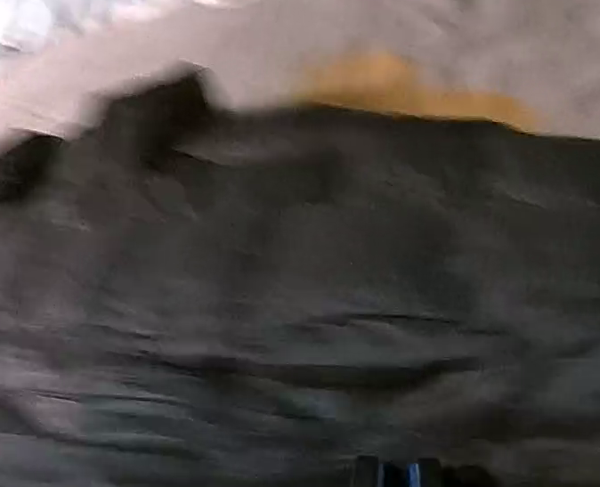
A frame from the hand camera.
- the jacket at (303, 288) range from camera: 142 mm.
- the surface at (170, 199) vs the surface at (542, 445) nearer: The surface at (542, 445).
- the surface at (60, 320) depth value: 168 mm.
- greater camera distance (the surface at (200, 403), the surface at (85, 318)): The surface at (85, 318).
- estimated depth of the surface at (132, 350): 150 mm.
- the surface at (257, 392) depth (from camera): 132 mm.
- line length the jacket at (303, 288) to the surface at (542, 445): 71 mm.
